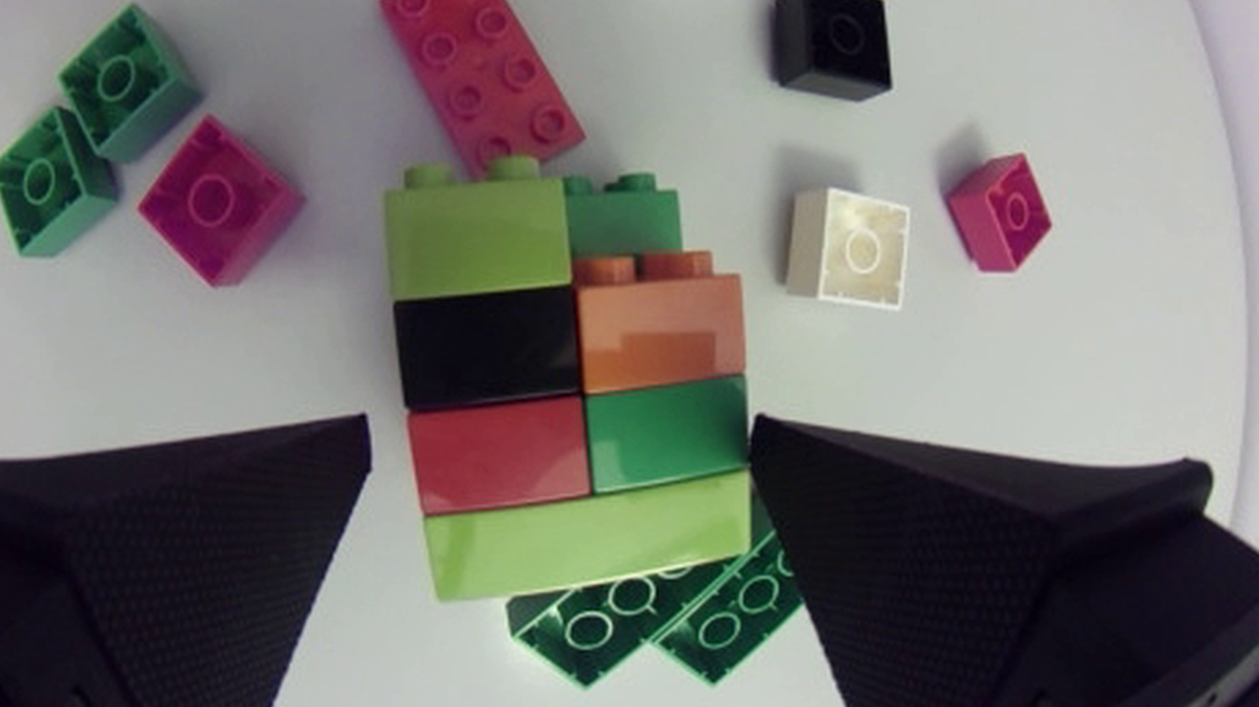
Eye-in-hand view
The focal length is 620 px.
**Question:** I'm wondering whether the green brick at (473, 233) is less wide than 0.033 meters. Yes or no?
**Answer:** Yes.

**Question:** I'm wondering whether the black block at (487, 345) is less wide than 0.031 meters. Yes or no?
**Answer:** Yes.

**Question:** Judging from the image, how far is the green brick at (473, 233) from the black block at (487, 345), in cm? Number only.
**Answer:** 1.9

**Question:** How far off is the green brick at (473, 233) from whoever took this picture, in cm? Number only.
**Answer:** 10.5

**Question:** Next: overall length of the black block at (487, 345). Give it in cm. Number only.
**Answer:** 3.0

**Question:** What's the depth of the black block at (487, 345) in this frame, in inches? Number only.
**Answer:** 4.1

